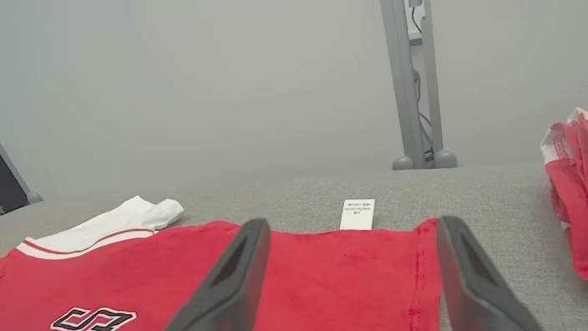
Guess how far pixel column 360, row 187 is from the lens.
41.4 centimetres

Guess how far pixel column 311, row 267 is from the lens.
29.7 centimetres

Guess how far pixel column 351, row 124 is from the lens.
72.1 centimetres

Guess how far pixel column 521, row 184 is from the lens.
34.1 centimetres

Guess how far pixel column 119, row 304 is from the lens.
32.4 centimetres

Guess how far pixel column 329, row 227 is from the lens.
34.9 centimetres

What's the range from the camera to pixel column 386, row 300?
24.7 centimetres

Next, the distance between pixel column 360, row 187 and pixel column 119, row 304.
23.0 centimetres

